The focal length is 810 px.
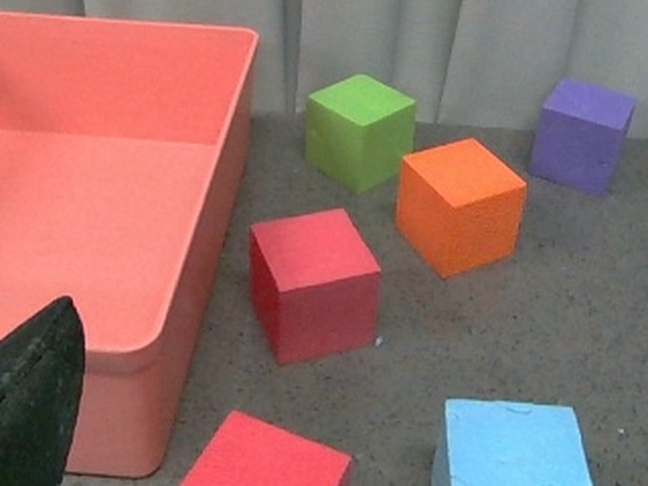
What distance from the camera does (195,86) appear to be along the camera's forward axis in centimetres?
62.5

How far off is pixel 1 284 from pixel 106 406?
7.46 inches

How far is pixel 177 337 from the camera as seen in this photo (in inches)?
15.46

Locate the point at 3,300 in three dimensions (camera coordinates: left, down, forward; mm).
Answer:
(197, 35, 504)

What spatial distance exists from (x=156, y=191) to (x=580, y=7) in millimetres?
371

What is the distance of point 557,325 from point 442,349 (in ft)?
0.260

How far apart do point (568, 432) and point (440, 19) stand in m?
0.404

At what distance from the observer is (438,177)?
526 mm

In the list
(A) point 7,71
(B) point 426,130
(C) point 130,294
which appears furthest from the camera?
(B) point 426,130

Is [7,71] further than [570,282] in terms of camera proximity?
Yes

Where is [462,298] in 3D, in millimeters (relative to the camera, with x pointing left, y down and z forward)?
(-90, 36, 526)

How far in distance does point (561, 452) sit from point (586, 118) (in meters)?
0.314

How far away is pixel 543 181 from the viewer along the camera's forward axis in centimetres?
64.0

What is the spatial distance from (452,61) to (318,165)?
147 mm

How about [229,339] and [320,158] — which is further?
[320,158]

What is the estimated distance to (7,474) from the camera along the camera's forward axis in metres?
0.082

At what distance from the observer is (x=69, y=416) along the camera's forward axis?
9.7cm

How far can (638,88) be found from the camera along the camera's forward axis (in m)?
0.674

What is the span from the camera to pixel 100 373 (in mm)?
350

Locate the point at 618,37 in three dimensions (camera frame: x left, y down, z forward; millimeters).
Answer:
(-244, -170, 652)

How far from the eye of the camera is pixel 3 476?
0.266ft

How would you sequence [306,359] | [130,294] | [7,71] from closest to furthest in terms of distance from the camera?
1. [306,359]
2. [130,294]
3. [7,71]

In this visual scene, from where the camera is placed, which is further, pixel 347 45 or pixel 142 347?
pixel 347 45
